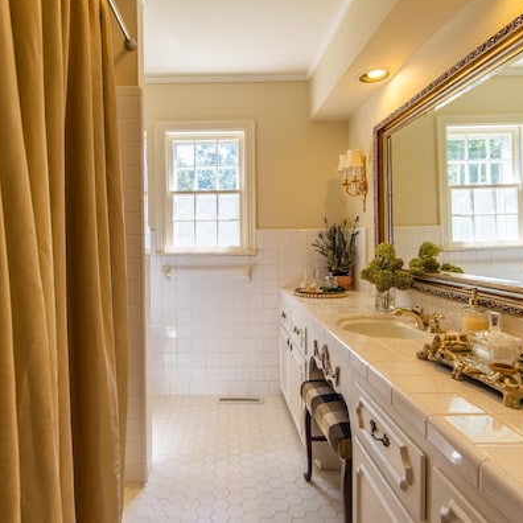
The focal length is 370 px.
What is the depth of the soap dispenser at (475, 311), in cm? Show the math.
Edge pixels: (474, 287), (474, 333)
True size ≈ 16.3 cm
Size in the image = 333 - 287 = 46 px
Distance from the camera = focal length · true size / size in the image = 370 · 16.3 / 46 = 131.1 cm
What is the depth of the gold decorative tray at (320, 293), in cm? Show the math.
Edge pixels: (293, 292), (347, 295)
True size ≈ 38.0 cm
Size in the image = √((347 - 293)² + (295 - 292)²) = 54 px
Distance from the camera = focal length · true size / size in the image = 370 · 38.0 / 54 = 260.4 cm
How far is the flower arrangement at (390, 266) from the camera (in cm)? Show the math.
Edge pixels: (372, 258), (409, 288)
True size ≈ 25.3 cm
Size in the image = √((409 - 372)² + (288 - 258)²) = 48 px
Distance from the camera = focal length · true size / size in the image = 370 · 25.3 / 48 = 195.0 cm
